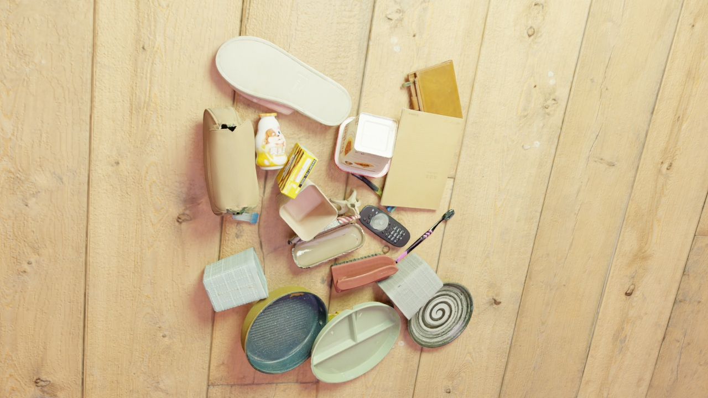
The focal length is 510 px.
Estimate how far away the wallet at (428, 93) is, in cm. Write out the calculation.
Edge pixels: (401, 87), (457, 87)
True size across the line of sight: about 11.8 cm
Size in pixels = 457 - 401 = 56 px
Depth = focal length * true size / size in pixels = 510 * 11.8 / 56 = 107.5 cm
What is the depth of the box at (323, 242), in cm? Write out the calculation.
Edge pixels: (294, 263), (360, 226)
True size across the line of sight: about 15.8 cm
Size in pixels = sqrt((360 - 294)^2 + (263 - 226)^2) = 76 px
Depth = focal length * true size / size in pixels = 510 * 15.8 / 76 = 106.0 cm
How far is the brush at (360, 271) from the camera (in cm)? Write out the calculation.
Edge pixels: (332, 280), (396, 264)
True size across the line of sight: about 14.6 cm
Size in pixels = sqrt((396 - 332)^2 + (280 - 264)^2) = 66 px
Depth = focal length * true size / size in pixels = 510 * 14.6 / 66 = 112.8 cm
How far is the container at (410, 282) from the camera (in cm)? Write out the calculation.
Edge pixels: (392, 303), (430, 266)
True size across the line of sight: about 11.8 cm
Size in pixels = sqrt((430 - 392)^2 + (303 - 266)^2) = 53 px
Depth = focal length * true size / size in pixels = 510 * 11.8 / 53 = 113.5 cm
